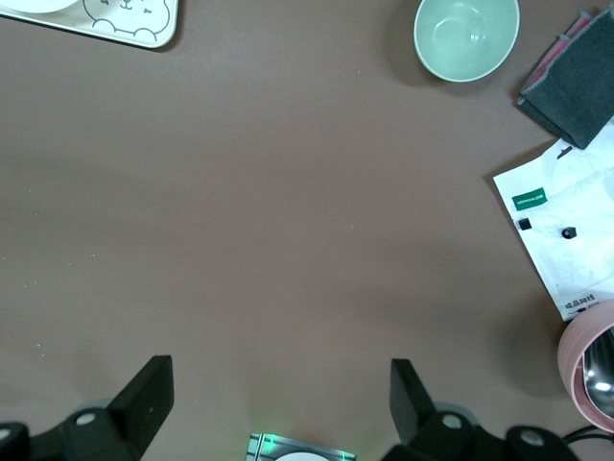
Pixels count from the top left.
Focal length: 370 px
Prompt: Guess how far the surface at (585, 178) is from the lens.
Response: Roughly 51.4 cm.

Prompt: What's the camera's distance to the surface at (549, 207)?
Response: Roughly 52.7 cm.

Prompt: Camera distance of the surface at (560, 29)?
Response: Roughly 47.2 cm.

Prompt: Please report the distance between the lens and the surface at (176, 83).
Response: Roughly 51.2 cm.

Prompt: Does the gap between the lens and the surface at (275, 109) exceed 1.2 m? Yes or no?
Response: No.

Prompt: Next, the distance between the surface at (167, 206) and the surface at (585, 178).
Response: Roughly 60.4 cm.

